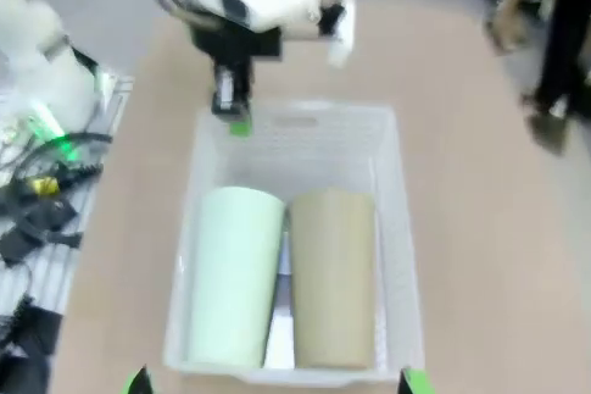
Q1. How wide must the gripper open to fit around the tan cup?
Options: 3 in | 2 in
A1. 3 in

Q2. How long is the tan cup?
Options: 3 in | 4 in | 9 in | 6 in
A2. 6 in

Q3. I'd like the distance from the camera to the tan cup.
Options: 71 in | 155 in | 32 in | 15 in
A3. 15 in

